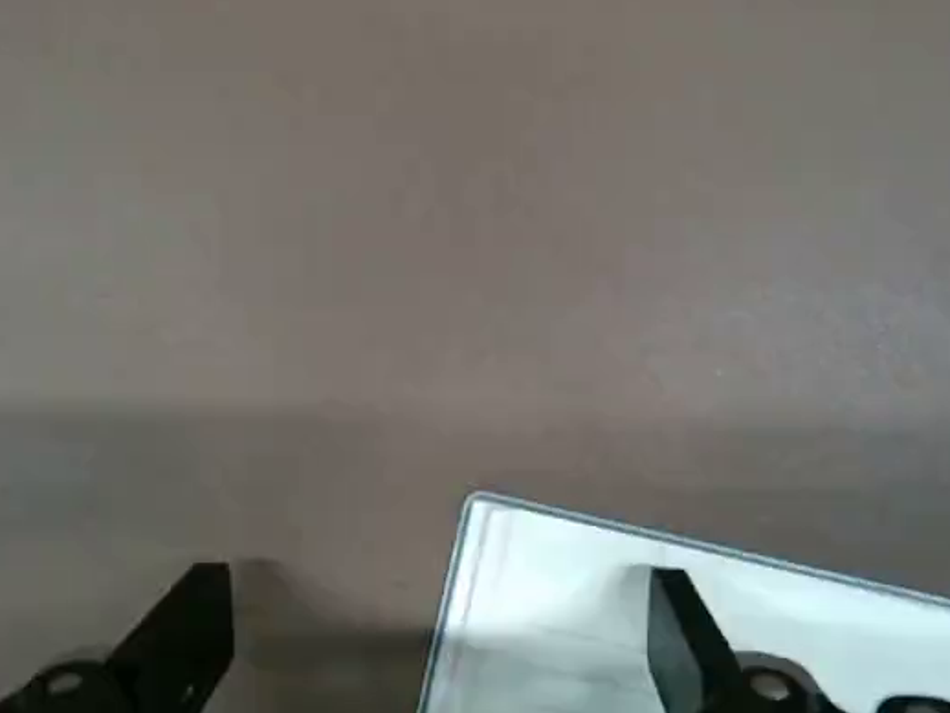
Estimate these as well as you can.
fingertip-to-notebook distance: 0.030 meters
